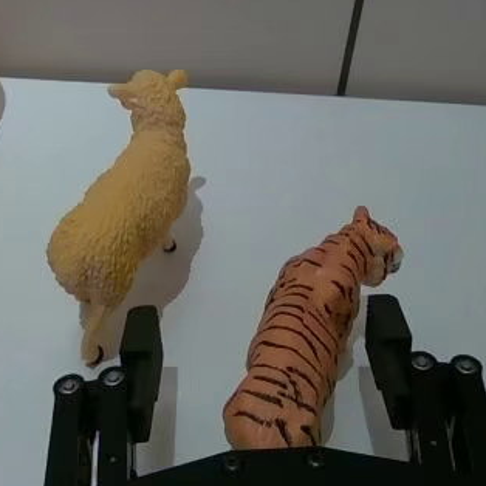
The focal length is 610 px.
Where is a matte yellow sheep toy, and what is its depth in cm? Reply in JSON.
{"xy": [126, 231], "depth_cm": 17.4}
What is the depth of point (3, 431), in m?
0.178
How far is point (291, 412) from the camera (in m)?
0.142
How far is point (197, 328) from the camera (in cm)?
21.3
